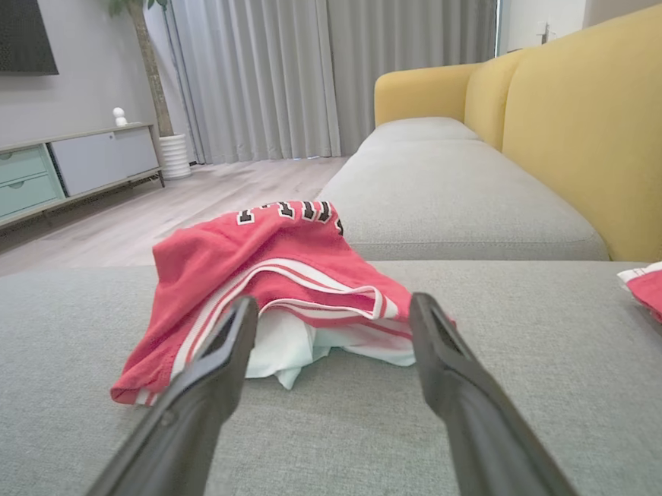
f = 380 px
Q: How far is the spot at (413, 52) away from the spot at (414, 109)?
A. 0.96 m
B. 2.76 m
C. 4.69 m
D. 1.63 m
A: A
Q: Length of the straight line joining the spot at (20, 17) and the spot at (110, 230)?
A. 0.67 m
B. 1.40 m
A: B
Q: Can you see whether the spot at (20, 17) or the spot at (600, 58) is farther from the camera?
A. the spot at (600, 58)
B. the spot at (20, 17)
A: B
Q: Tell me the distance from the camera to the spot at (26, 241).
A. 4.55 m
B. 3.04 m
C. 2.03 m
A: C
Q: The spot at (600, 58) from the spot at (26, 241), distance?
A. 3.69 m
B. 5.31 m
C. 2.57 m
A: C
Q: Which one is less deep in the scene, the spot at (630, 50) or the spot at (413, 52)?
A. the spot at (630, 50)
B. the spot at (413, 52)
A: A
